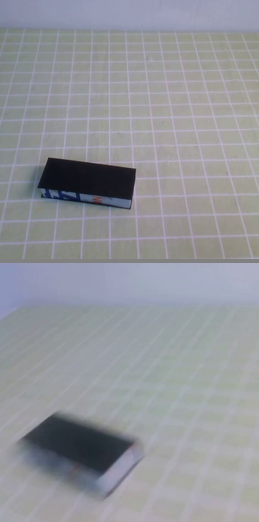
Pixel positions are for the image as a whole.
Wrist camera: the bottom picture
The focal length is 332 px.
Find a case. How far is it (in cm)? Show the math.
Pixel: (83, 448)
Edges: (64, 479), (92, 426)
Apparent size = √((92 − 64)² + (479 − 426)²) = 60 px
Physical size ≈ 8.3 cm
Depth = focal length × physical size / apparent size = 332 × 8.3 / 60 = 45.9 cm
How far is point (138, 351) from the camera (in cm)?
73.7
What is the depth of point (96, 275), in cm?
95.5
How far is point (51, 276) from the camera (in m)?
1.024
